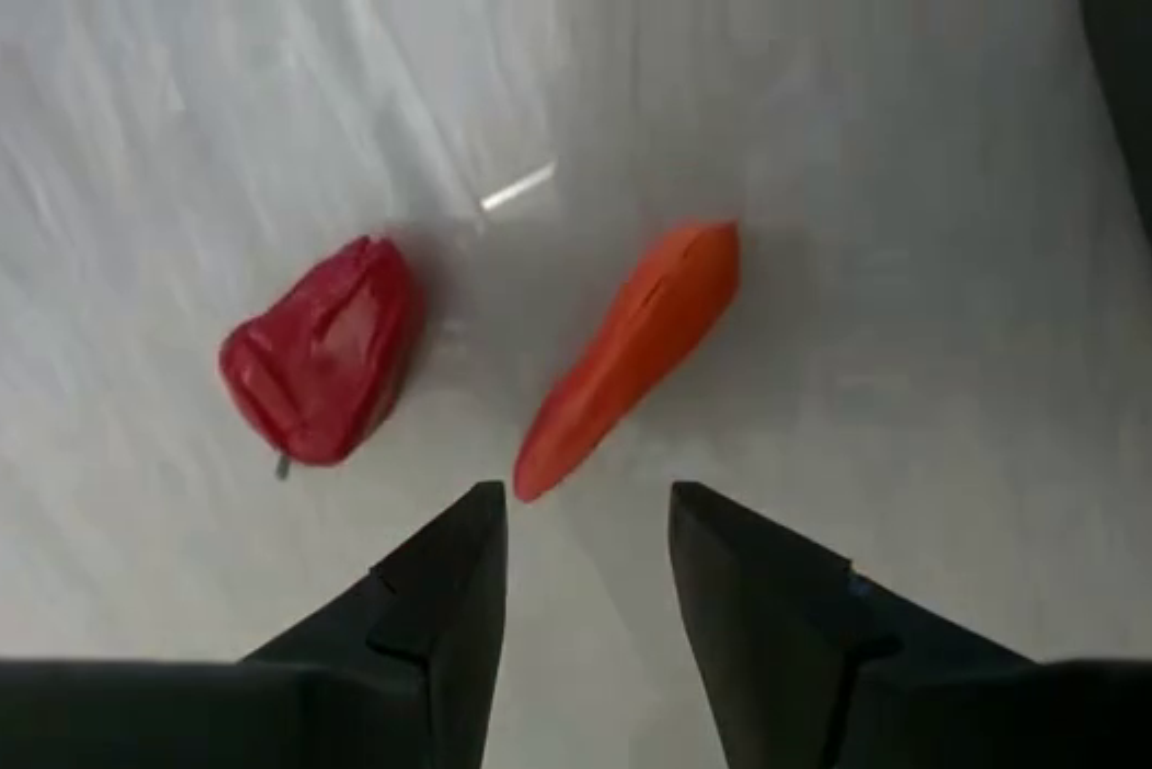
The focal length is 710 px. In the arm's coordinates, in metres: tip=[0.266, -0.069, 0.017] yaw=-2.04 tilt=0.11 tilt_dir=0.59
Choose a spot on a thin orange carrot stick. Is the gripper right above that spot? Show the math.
Thin orange carrot stick: at (627, 356)
Where the gripper would land: (597, 461)
Error right in the picture ≈ 0.005 m
Error up in the picture ≈ 0.024 m
Picture right, in the arm's axes = (cos(yaw), sin(yaw)) = (cos(-2.04), sin(-2.04)) = (-0.452, -0.892)
Picture up, in the arm's axes = (-sin(yaw), cos(yaw)) = (0.892, -0.452)
Move = error right · picture right + error up · picture up = 0.005 · (-0.452, -0.892) + 0.024 · (0.892, -0.452) = (0.019, -0.015) m
Target = tip + move = (0.266, -0.069) + (0.019, -0.015) = (0.285, -0.084) m
Distance to move = √(0.019² + (-0.015)²) = 0.024 m
Lined up (within 0.02 m)? 0.024 ≥ 0.02, so no
